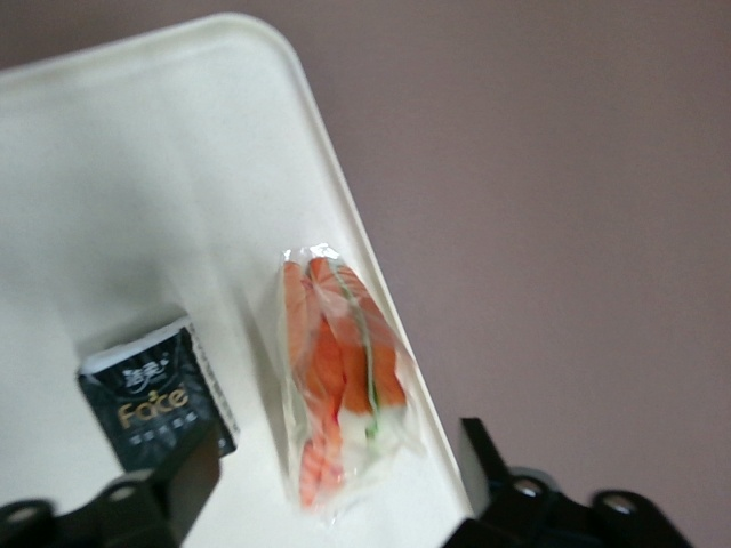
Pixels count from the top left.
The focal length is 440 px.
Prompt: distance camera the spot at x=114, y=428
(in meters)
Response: About 0.211 meters.

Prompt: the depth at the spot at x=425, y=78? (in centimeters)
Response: About 27.1 centimeters.

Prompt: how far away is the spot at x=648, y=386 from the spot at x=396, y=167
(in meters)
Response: About 0.260 meters.

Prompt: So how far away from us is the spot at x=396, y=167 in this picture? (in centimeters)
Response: About 27.1 centimeters.

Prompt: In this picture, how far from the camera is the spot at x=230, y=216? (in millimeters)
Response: About 245 millimeters.

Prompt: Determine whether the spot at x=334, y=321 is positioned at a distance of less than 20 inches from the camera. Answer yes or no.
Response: Yes.

